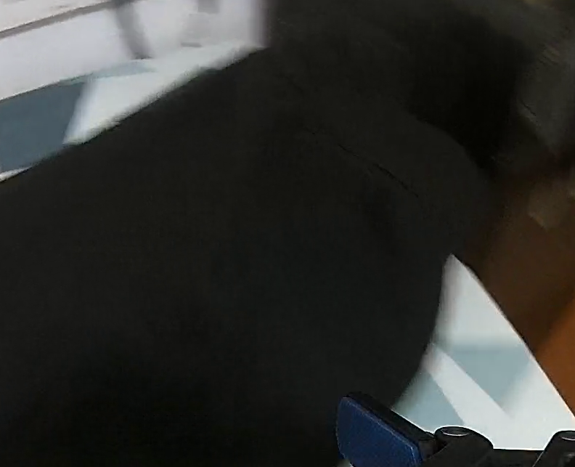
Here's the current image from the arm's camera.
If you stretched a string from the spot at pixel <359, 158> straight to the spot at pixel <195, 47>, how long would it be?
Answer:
around 285 mm
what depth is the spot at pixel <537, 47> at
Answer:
around 259 mm
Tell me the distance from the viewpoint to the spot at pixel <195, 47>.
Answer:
around 501 mm
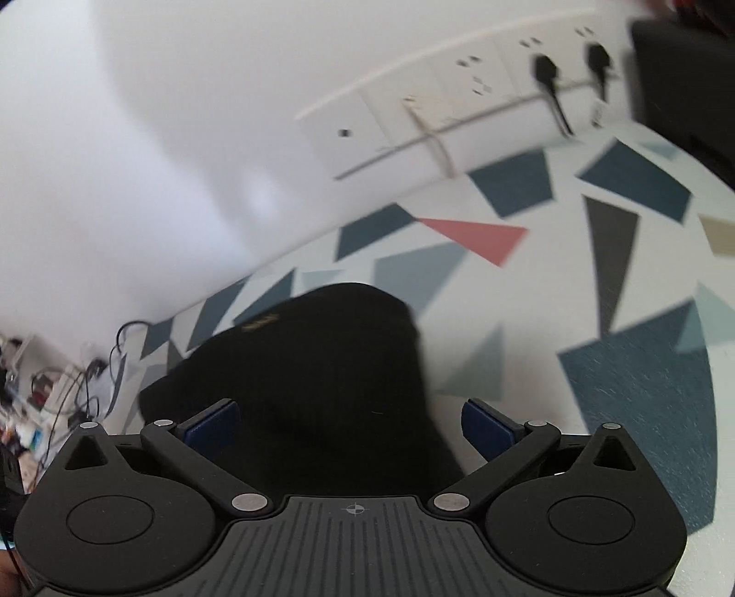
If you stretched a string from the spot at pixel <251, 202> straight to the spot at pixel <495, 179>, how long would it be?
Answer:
around 299 mm
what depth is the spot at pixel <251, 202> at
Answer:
around 417 mm
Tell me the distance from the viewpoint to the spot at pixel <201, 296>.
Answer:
around 545 mm
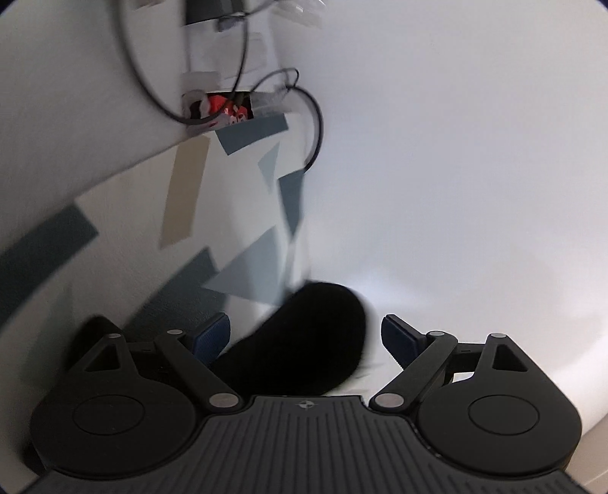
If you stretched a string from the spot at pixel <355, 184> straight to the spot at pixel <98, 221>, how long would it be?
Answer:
around 376 mm
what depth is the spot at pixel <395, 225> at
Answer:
around 448 mm
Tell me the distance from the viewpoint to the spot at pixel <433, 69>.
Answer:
around 304 mm
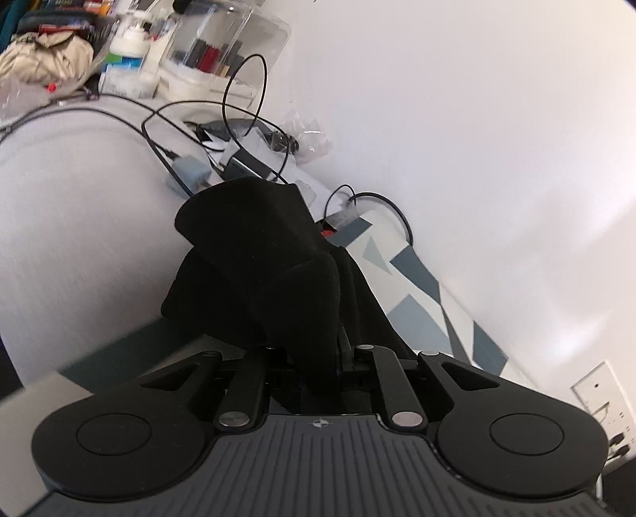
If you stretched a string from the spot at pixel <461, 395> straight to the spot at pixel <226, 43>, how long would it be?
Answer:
around 560 mm
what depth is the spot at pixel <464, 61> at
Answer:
around 352 mm
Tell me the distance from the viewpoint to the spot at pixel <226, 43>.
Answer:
around 391 mm
